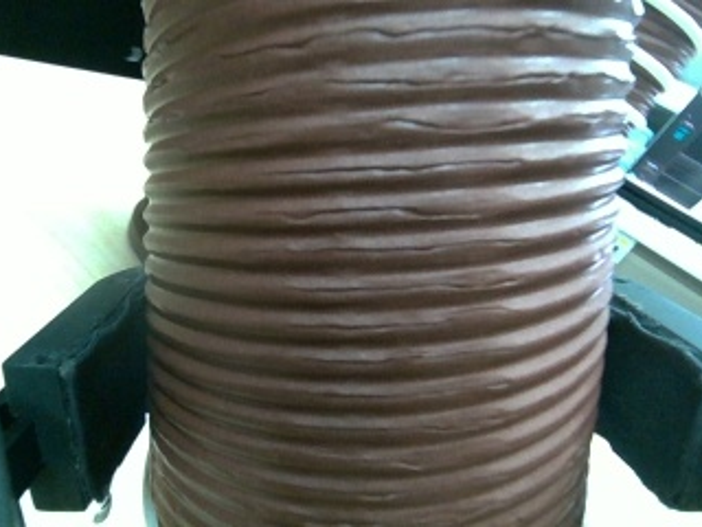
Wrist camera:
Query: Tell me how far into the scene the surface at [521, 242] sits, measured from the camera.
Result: approximately 56 mm
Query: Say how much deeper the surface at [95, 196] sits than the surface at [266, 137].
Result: approximately 224 mm
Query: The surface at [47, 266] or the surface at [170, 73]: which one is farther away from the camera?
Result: the surface at [47, 266]
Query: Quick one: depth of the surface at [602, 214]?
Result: approximately 64 mm
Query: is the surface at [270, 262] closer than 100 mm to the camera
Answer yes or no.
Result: yes
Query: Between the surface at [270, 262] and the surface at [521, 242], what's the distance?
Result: approximately 29 mm
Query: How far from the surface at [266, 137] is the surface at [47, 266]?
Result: approximately 205 mm
